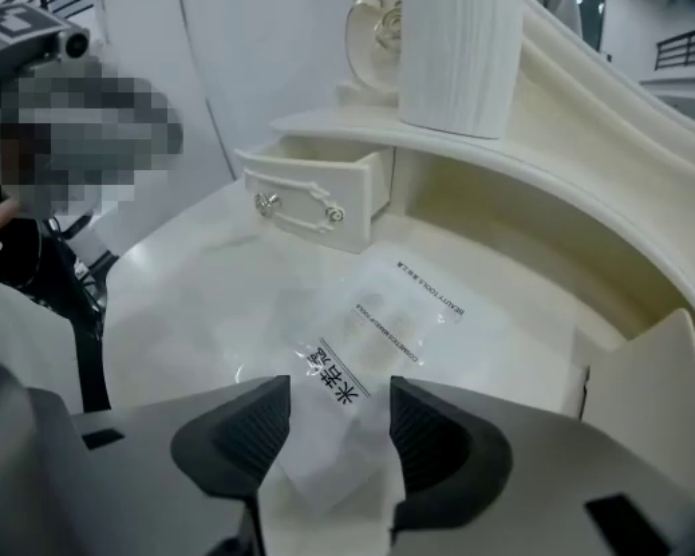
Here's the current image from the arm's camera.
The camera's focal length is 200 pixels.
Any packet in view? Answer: yes
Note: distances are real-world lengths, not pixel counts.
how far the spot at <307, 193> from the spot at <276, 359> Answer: 12.1 cm
